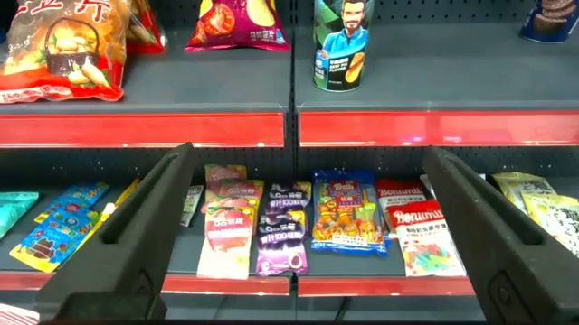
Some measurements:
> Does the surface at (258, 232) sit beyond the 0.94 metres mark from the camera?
No
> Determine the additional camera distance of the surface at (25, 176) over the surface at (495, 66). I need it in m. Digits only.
0.455
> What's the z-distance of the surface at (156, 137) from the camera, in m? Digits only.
0.348
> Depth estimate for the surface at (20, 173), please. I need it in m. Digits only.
0.865
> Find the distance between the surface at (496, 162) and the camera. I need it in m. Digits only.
0.790
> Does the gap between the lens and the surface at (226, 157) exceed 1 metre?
No
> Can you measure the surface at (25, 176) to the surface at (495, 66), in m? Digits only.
1.173
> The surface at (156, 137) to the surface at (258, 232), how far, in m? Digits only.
0.387
